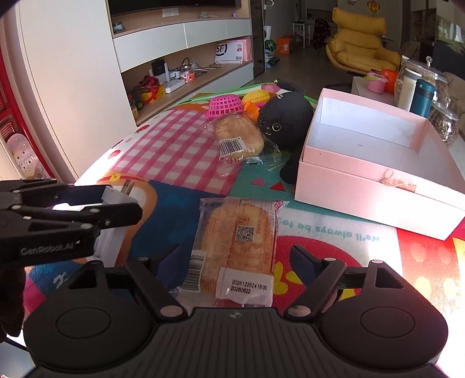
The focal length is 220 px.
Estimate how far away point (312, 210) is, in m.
0.213
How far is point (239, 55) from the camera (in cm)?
187.7
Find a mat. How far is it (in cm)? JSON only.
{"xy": [334, 241], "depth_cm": 18.5}
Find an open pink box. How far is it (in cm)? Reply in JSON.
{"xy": [363, 191], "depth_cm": 17.7}
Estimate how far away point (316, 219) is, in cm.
20.5
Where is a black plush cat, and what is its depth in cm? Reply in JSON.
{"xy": [285, 119], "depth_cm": 24.7}
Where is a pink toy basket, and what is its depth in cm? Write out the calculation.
Position in the image: (225, 105)
Edge pixels: (207, 109), (241, 101)
Size in the image = √((241 - 207)² + (109 - 101)²) = 35 px
Actual size ≈ 5.9 cm
Distance from the camera = focal length × actual size / size in the image = 220 × 5.9 / 35 = 37.1 cm
